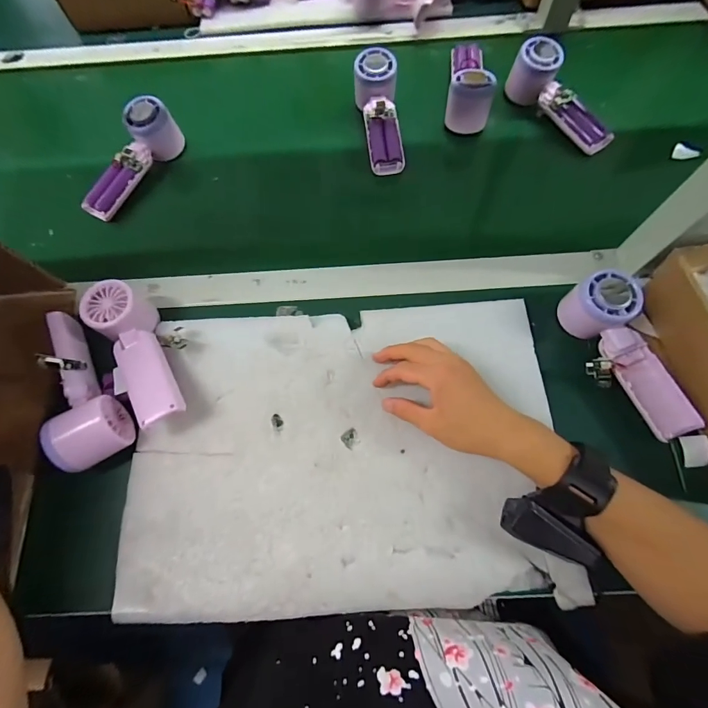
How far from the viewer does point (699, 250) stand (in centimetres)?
35.0

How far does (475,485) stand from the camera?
33.8 cm

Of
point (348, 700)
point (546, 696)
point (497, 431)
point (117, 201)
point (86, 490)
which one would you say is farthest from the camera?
point (117, 201)

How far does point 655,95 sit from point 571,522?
31.73 inches

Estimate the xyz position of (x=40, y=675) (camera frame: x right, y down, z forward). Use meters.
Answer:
(-0.519, 0.532, 0.616)

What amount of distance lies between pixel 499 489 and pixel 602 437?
4.45 inches

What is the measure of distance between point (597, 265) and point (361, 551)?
0.39 metres

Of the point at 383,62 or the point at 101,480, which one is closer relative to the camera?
the point at 101,480

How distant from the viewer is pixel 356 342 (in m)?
0.40

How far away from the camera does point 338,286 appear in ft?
1.38

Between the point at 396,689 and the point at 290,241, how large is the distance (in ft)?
1.88

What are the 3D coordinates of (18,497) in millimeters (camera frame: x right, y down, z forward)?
(-315, 134, 349)

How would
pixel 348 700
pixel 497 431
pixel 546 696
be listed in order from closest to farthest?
pixel 546 696 → pixel 348 700 → pixel 497 431

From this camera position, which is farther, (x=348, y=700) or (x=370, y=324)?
(x=370, y=324)

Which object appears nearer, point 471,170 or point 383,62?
point 383,62

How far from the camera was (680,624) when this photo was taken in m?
0.28

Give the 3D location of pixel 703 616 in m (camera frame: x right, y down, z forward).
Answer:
(0.250, 0.188, 0.267)

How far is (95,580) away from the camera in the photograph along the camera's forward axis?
14.32 inches

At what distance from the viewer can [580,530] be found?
29.6cm

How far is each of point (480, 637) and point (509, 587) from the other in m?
0.08

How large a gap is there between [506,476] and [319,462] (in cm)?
17.1

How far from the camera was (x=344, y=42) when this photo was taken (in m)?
0.58

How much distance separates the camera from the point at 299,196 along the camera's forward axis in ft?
1.98
